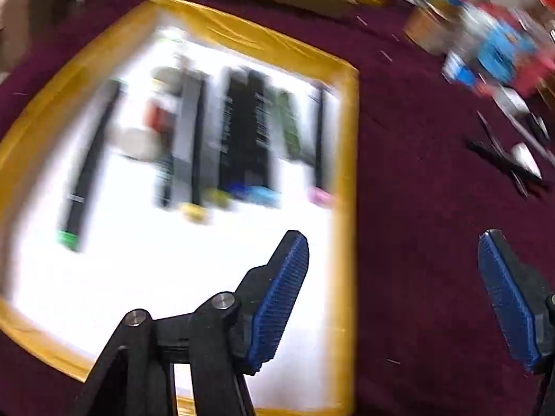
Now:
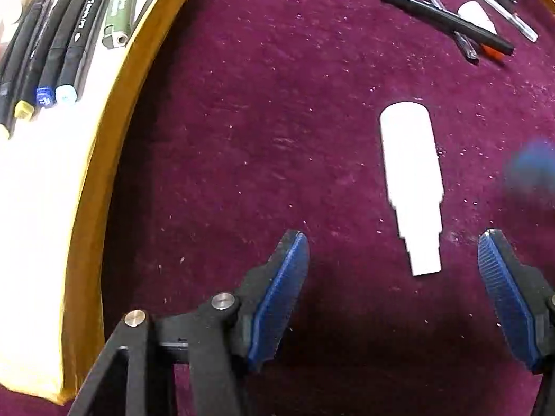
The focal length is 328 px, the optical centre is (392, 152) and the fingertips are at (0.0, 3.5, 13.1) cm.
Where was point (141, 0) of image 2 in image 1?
[306, 123]
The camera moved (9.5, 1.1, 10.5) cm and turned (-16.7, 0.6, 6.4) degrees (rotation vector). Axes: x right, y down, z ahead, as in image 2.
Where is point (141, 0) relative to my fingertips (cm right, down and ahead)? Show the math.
Match in image 1: (306, 123)
Lens distortion: too large to triangulate
Depth by eye ≈ 17.0 cm
Right of the camera ≈ -18.7 cm
Down from the camera ≈ -11.3 cm
Offset = (right, down, depth) - fingertips = (-18.7, -11.3, 17.0) - (0.0, 3.5, 13.1) = (-18.7, -14.8, 3.9) cm
If I closed now, would that point be between the fingertips? no
